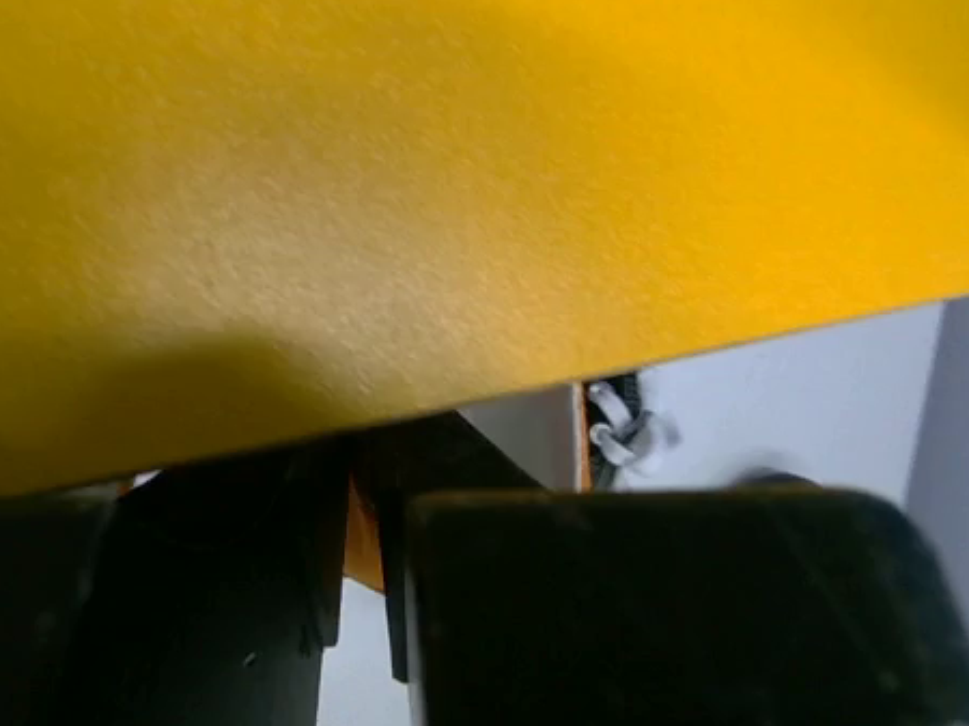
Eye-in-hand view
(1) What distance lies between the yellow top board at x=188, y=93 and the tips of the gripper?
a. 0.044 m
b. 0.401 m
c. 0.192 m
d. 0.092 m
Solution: d
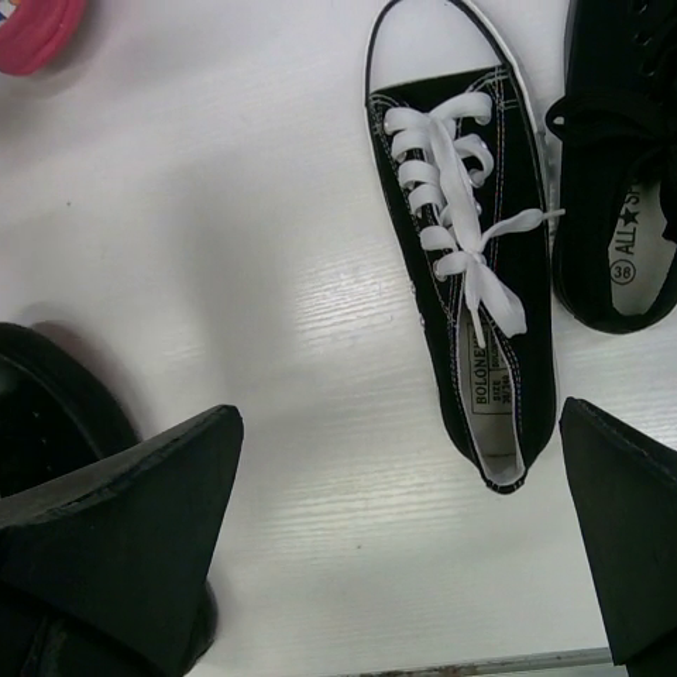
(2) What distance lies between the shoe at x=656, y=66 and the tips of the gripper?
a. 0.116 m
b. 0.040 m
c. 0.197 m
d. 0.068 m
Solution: c
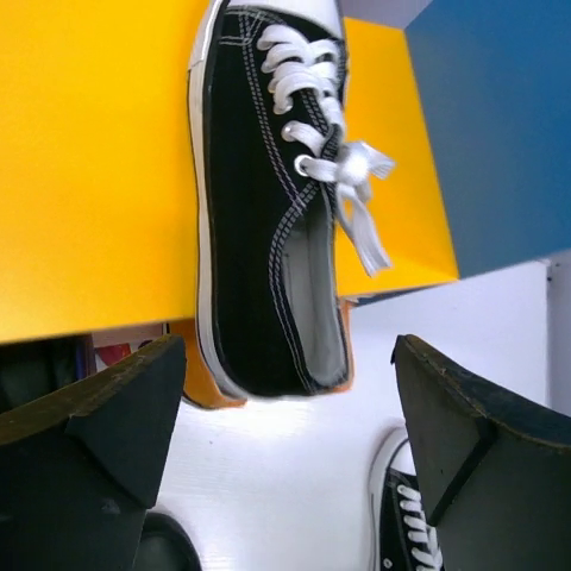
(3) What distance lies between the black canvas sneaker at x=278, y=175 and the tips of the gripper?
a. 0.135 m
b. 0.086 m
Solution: b
